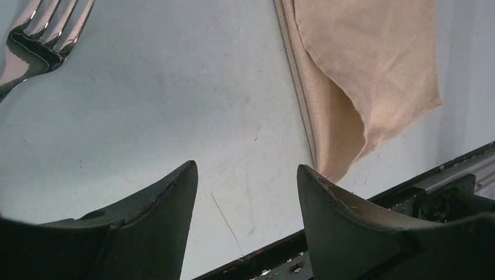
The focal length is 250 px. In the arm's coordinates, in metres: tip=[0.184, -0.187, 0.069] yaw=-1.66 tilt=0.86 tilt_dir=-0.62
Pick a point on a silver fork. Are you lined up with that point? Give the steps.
Silver fork: pixel (41, 35)
Where the gripper would land if it went straight down: (206, 151)
Gap right in the image: about -0.097 m
Gap up in the image: about 0.078 m
Image right, in the arm's axes = (cos(yaw), sin(yaw)) = (cos(-1.66), sin(-1.66)) = (-0.089, -0.996)
Image up, in the arm's axes = (-sin(yaw), cos(yaw)) = (0.996, -0.089)
Move = gap right * image right + gap up * image up = -0.097 * (-0.089, -0.996) + 0.078 * (0.996, -0.089) = (0.086, 0.090) m
Goal = tip + move = (0.184, -0.187) + (0.086, 0.090) = (0.270, -0.097) m
Length of the move = sqrt(0.086^2 + 0.090^2) = 0.124 m
Lined up (within 0.02 m)? 0.124 >= 0.02, so no
